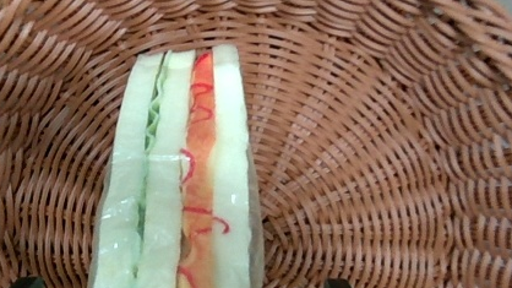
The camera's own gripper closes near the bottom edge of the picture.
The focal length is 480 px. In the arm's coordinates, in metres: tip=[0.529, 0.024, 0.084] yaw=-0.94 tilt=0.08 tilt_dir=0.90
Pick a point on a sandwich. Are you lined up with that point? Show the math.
Sandwich: pixel (183, 238)
Going straight down, the gripper lands at: (187, 286)
Gap right in the image: about 0.001 m
Gap up in the image: about 0.020 m
Image right, in the arm's axes = (cos(yaw), sin(yaw)) = (cos(-0.94), sin(-0.94)) = (0.590, -0.808)
Image up, in the arm's axes = (-sin(yaw), cos(yaw)) = (0.808, 0.590)
Move = gap right * image right + gap up * image up = 0.001 * (0.590, -0.808) + 0.020 * (0.808, 0.590) = (0.017, 0.011) m
Target = tip + move = (0.529, 0.024) + (0.017, 0.011) = (0.546, 0.035) m
Length of the move = sqrt(0.017^2 + 0.011^2) = 0.02025 m
Lined up (within 0.02 m)? 0.02025 >= 0.02, so no
